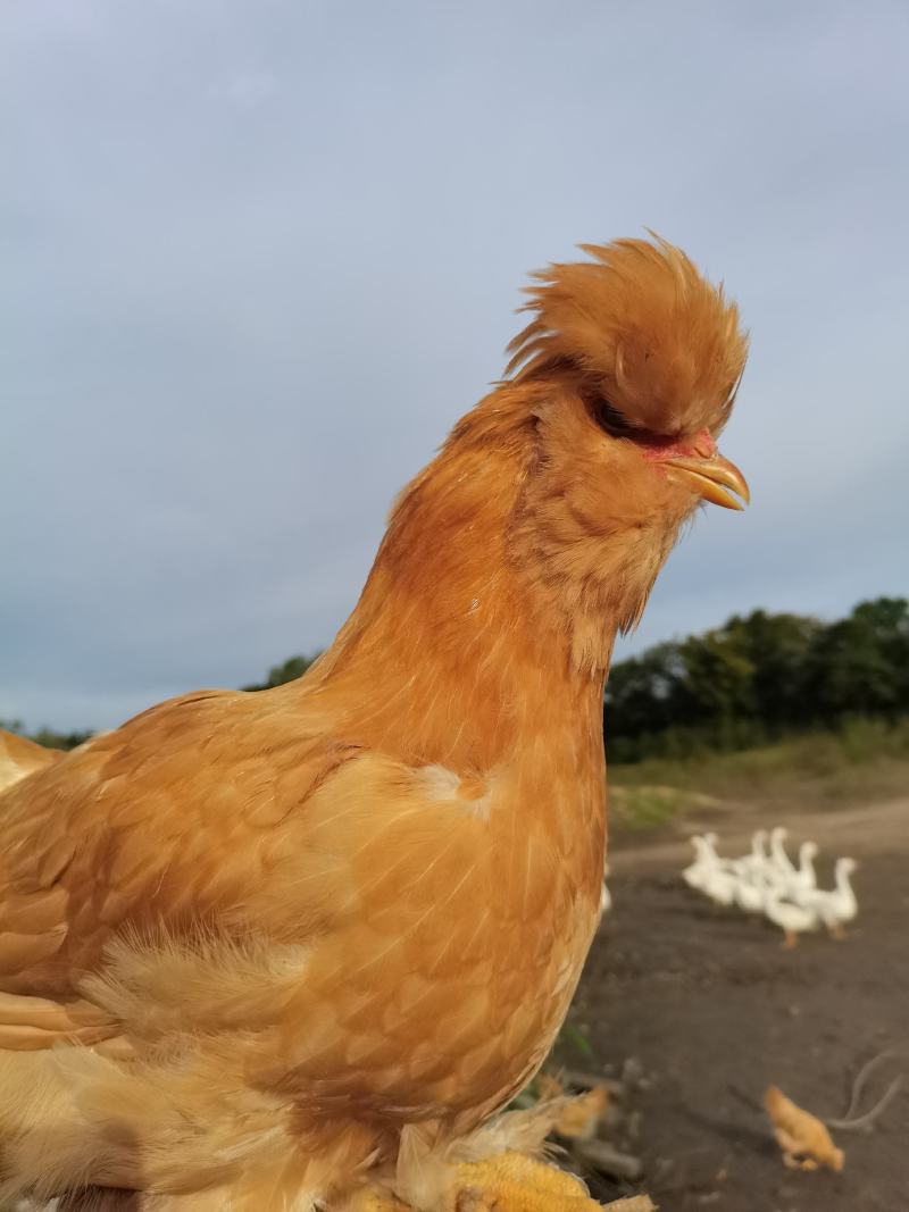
From where this photo was taken, how far away is the chicken near column 800, row 1135 in m? Roughly is fine.
=> Roughly 3.2 meters
Find the depth of the spot at column 322, row 1004. I need it in m. Roughly is fine.
=> Roughly 1.5 meters
I'm checking: the spot at column 247, row 912 further than 2.6 meters from the camera?
=> Nope
Could you tell me how far apart the spot at column 31, row 924 and the chicken near column 800, row 1135 really are in m? Roughly is fine.
=> Roughly 2.7 meters
distance camera the spot at column 31, row 924
I need it in m. Roughly is fine.
=> Roughly 1.7 meters
Give me the depth of the spot at column 300, row 863. I need it in m. Roughly is fine.
=> Roughly 1.5 meters
how far away is the spot at column 247, row 912 from the spot at column 322, row 1004
I need it in m. Roughly is fine.
=> Roughly 0.2 meters
